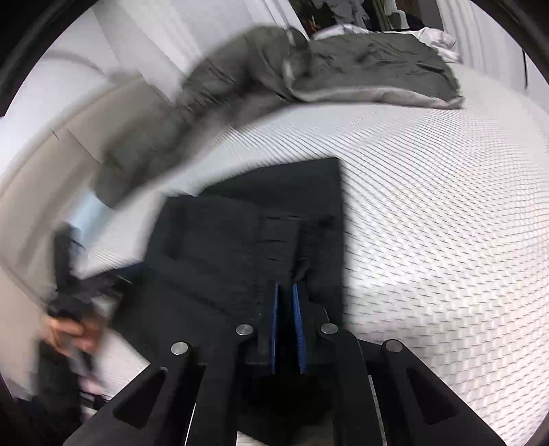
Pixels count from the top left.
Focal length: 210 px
Range to pixel (x=246, y=342)?
7.1 centimetres.
Could you check which is nearer to the camera, pixel (x=331, y=103) or pixel (x=212, y=68)?
Pixel (x=331, y=103).
What's the distance to pixel (x=219, y=58) from the camera position?
57.2 centimetres.
I'd like the distance from the camera to pixel (x=395, y=230).
17.5 centimetres.
At what distance from the camera does pixel (x=426, y=275) appear?
13.5 centimetres.
How far is pixel (x=183, y=148) from where the picture was taken?
63.0 centimetres.
How far apart are pixel (x=212, y=68) and pixel (x=183, y=148) in real space, point to point?
35.5 centimetres.
